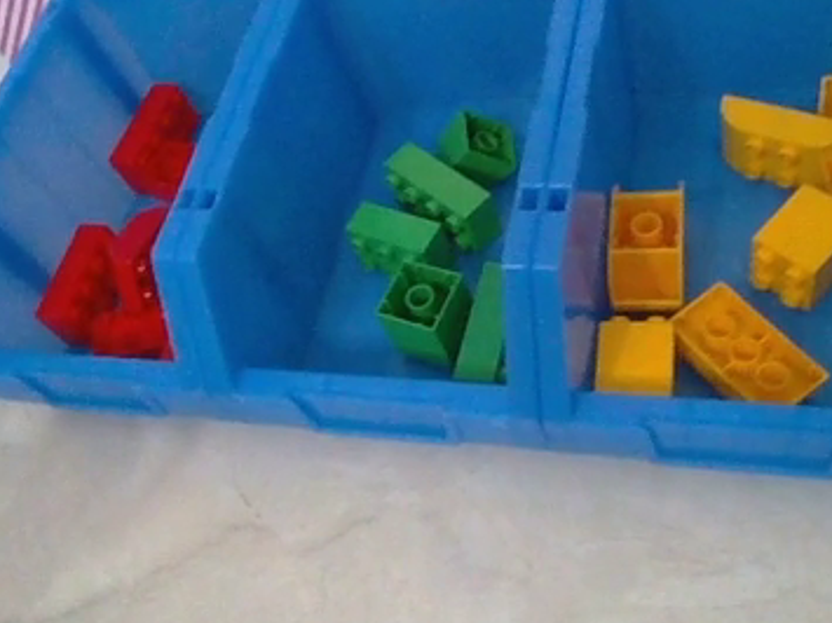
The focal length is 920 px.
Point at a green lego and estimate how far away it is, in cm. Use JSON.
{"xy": [423, 312], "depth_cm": 42.7}
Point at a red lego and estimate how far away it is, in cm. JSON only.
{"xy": [151, 155], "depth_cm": 55.7}
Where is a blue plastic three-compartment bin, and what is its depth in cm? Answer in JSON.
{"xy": [598, 31], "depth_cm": 38.9}
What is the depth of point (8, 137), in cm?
48.2
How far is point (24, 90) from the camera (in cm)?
49.1
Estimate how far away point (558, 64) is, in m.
0.385
